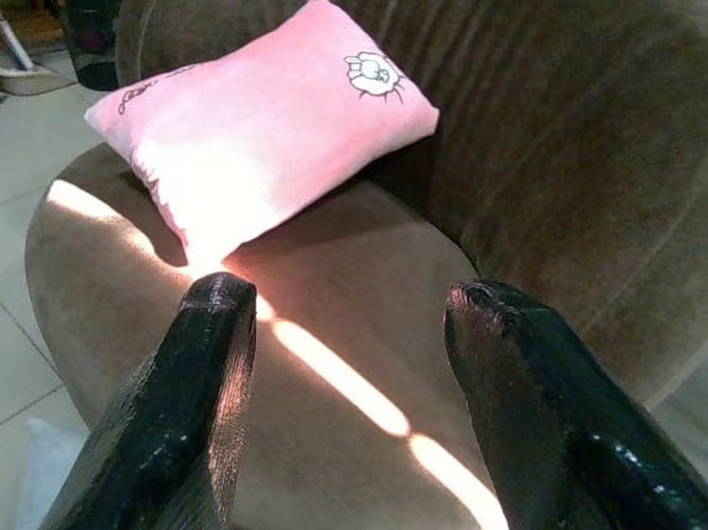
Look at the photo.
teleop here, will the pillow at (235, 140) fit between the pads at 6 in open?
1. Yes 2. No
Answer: 2
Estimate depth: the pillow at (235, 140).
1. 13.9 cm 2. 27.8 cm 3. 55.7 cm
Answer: 3
